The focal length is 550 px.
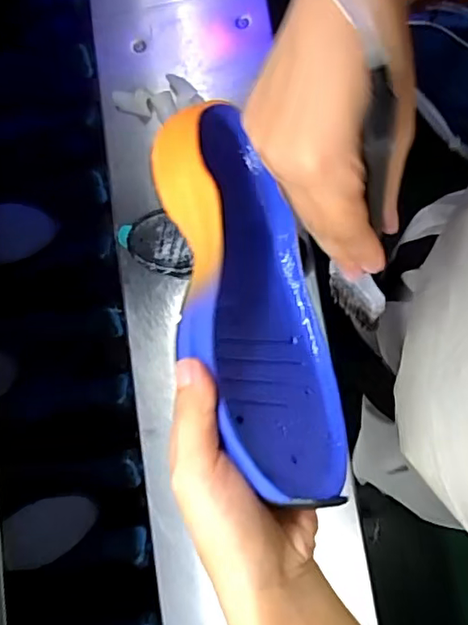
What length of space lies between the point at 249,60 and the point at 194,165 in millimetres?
497

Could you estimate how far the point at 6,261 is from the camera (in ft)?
2.415

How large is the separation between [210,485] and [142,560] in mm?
524

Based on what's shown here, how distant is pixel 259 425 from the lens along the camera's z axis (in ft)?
0.887

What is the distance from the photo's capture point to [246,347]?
29.6 centimetres

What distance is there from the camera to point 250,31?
2.424 feet

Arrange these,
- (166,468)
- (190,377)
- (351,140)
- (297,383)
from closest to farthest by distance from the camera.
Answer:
(351,140) < (190,377) < (297,383) < (166,468)

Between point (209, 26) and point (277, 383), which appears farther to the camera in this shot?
point (209, 26)

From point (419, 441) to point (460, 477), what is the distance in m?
0.037

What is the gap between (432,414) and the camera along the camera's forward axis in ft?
0.998

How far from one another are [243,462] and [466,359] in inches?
5.02

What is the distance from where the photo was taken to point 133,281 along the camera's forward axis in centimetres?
68.5

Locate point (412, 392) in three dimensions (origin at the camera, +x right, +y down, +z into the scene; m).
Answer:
(0.108, 0.048, 0.332)

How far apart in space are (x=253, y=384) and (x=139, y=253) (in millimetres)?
426

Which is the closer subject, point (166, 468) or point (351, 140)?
point (351, 140)

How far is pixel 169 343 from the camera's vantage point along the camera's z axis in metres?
0.675

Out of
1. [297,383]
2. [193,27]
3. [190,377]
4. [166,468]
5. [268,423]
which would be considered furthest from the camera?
[193,27]

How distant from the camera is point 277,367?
0.304m

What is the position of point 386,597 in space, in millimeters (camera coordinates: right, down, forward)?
(361, 670, 1308)

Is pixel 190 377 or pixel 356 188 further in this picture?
pixel 190 377

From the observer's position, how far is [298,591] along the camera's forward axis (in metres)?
0.243

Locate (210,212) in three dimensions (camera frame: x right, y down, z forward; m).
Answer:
(-0.013, -0.054, 0.298)

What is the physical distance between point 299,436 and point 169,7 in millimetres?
683
